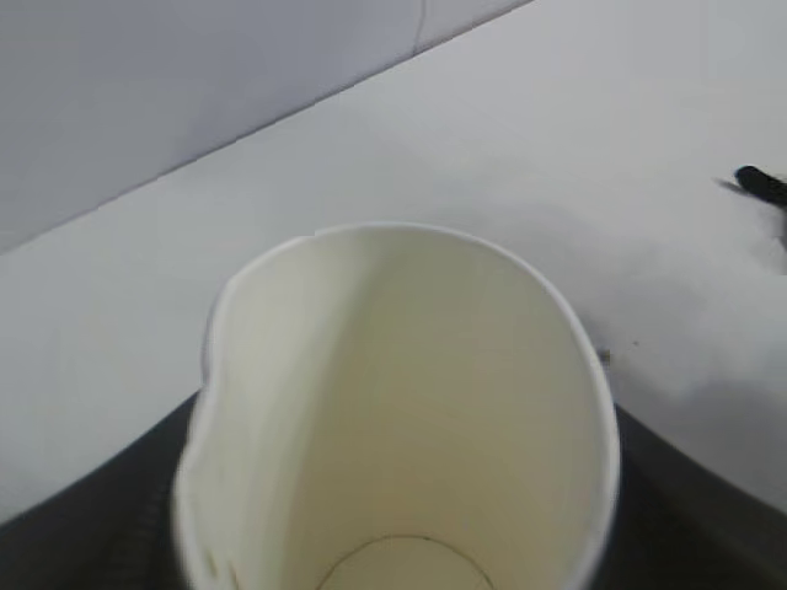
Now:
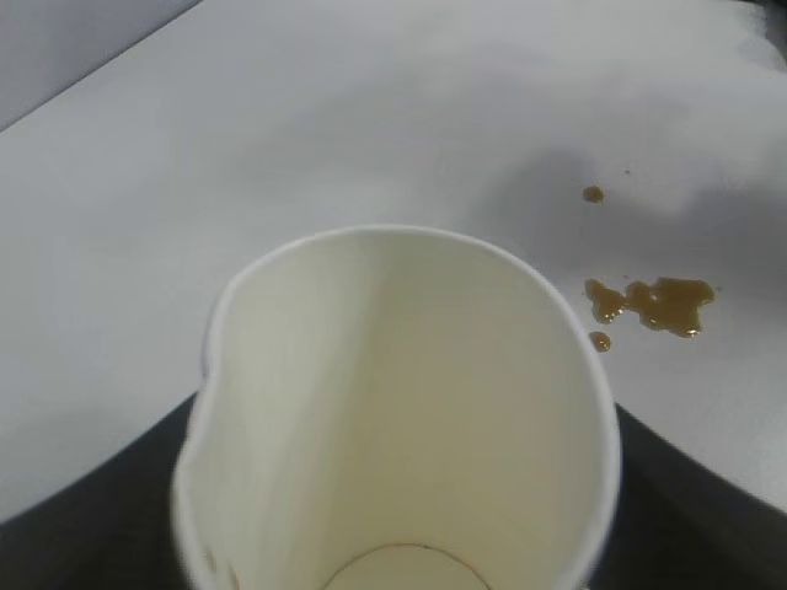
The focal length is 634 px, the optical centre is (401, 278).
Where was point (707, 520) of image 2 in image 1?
on the gripper
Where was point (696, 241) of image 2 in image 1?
[685, 426]
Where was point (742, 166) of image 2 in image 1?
[737, 365]
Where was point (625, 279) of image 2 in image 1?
hidden
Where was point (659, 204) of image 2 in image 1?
[659, 385]
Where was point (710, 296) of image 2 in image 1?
hidden
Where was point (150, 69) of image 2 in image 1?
[254, 170]
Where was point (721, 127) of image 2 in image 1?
[726, 324]
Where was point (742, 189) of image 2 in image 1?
[732, 387]
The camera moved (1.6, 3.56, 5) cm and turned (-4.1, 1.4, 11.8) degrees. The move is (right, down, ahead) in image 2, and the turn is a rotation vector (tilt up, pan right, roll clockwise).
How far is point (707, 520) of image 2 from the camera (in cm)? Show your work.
Match in image 1: it moves with the camera, so can't triangulate
Estimated depth ≈ 7.4 cm
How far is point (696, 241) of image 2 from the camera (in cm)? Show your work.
Match in image 1: (685, 426)
Lens distortion: small
Corrected for the turn = (685, 426) rotated by (4.1, -1.4, -11.8) degrees = (683, 320)
Disparity in y = 320 - 241 = 79 px
Pixels from centre = 320 - 278 = 42 px
Depth = (focal length × move down - pixels from centre × move ahead) / disparity = (634 × 3.56 - 42 × 5) / 79 = (2257.04 - 210) / 79 = 2047.04 / 79 = 25.9 cm
